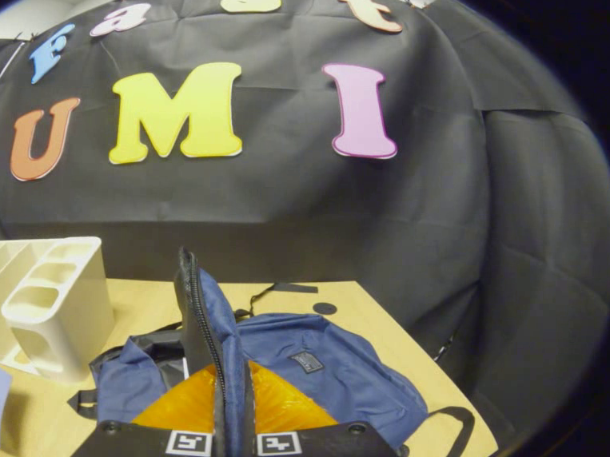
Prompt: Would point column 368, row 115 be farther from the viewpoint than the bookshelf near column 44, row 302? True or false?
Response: True

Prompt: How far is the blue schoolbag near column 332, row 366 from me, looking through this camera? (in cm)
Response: 31.6 centimeters

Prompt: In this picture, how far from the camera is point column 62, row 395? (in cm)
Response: 16.5 centimeters

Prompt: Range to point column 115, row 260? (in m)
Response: 0.567 meters

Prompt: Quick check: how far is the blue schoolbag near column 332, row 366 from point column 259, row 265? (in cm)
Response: 39.1 centimeters

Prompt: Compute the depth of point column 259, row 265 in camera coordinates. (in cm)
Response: 65.6 centimeters

